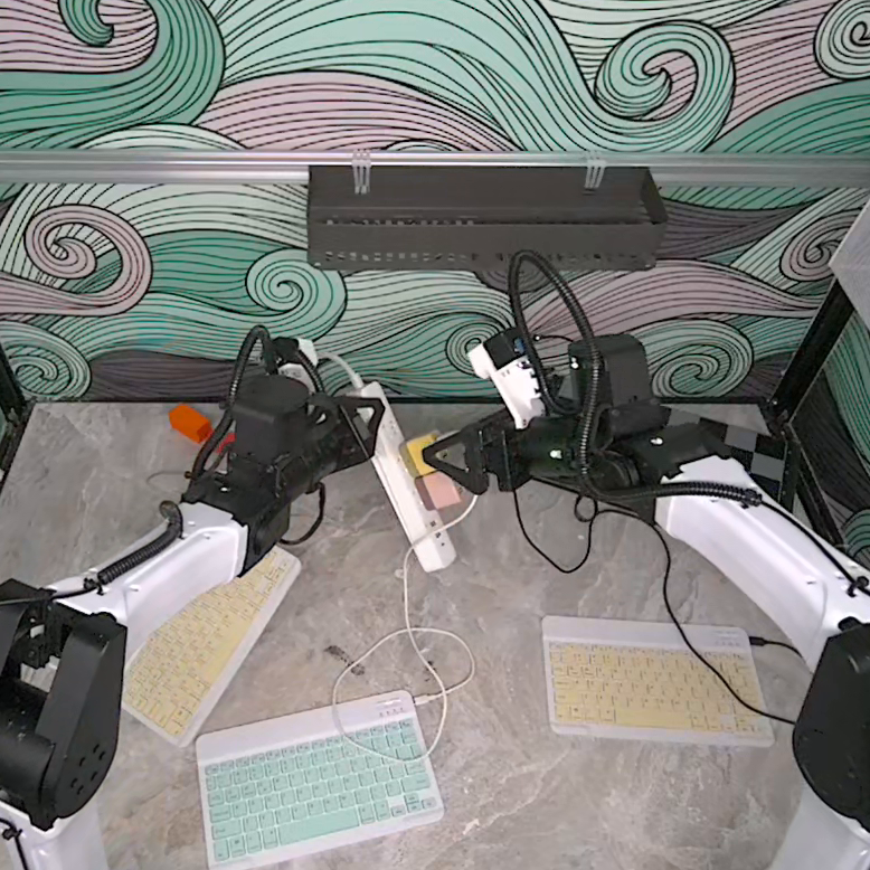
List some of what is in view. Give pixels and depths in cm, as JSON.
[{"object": "green wireless keyboard", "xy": [341, 775], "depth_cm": 87.8}]
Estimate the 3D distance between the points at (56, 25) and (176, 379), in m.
0.502
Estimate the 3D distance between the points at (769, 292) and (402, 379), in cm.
53.8
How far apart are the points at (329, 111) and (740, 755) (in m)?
0.864
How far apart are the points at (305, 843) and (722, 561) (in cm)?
51.1
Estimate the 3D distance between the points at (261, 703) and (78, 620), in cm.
46.1
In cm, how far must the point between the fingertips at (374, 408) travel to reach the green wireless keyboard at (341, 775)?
40.0
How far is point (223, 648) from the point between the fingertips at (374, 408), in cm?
32.2
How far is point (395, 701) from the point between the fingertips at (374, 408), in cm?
33.4
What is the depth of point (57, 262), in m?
1.103
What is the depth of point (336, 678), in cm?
94.2
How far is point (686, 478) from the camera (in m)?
0.616
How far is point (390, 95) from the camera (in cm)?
91.6
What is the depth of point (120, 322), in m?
1.157
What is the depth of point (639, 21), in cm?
86.9
